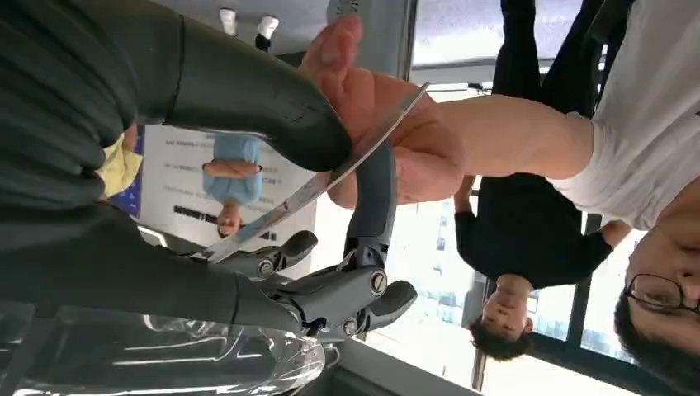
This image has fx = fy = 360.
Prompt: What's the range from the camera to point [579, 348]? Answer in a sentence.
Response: I'd say 2.86 m.

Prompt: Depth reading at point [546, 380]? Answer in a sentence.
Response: I'd say 3.04 m.

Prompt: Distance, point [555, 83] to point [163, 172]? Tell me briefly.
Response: Just about 4.75 m.

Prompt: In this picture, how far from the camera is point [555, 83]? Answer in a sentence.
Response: It's about 1.29 m away.

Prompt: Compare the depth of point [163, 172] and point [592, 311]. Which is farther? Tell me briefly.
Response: Point [163, 172], I'd say.

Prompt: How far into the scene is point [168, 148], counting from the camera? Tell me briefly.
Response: Roughly 4.65 m from the viewpoint.

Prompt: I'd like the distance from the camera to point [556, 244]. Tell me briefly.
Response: 1.28 m, roughly.

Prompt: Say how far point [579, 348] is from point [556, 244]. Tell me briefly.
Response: Just about 2.20 m.

